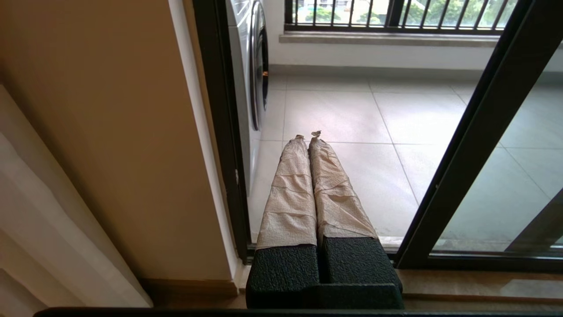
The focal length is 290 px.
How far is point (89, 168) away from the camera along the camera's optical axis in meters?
0.592

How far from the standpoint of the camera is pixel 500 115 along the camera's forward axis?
564mm

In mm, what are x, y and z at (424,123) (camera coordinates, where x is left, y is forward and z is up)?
(-847, 1715, 252)

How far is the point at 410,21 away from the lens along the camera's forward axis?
2.033 metres

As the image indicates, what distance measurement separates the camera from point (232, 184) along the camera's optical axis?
0.736 meters

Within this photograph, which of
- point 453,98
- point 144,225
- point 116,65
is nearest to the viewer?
point 116,65

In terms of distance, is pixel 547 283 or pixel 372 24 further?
pixel 372 24

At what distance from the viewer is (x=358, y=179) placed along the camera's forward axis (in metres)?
1.370

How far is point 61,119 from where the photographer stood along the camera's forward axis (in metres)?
0.509

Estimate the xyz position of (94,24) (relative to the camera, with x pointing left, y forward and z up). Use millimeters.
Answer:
(273, 398, 200)

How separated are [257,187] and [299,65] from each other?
3.929 feet

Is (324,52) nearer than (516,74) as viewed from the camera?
No

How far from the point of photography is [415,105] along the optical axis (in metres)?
1.855

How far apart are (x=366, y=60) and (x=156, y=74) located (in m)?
1.964

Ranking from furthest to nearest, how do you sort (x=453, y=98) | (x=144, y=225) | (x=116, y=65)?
1. (x=453, y=98)
2. (x=144, y=225)
3. (x=116, y=65)

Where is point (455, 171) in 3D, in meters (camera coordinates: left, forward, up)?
(-0.409, 0.680, -0.017)

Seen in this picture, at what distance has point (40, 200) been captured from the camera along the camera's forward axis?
495 millimetres

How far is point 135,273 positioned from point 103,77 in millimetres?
680

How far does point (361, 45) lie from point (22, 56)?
6.546ft

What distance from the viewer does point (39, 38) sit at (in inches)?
16.40

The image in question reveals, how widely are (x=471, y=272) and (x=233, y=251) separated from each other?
2.726 feet

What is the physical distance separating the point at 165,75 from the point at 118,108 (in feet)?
0.395
